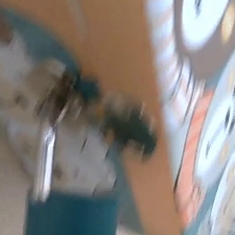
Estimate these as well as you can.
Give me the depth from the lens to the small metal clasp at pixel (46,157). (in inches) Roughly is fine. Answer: 4
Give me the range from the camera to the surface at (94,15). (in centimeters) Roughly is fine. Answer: 7
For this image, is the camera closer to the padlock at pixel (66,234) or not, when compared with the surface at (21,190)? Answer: yes
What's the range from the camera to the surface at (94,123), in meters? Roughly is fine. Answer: 0.10
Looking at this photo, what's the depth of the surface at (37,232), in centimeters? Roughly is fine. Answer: 10
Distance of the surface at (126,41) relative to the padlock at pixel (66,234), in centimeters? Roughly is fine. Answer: 5
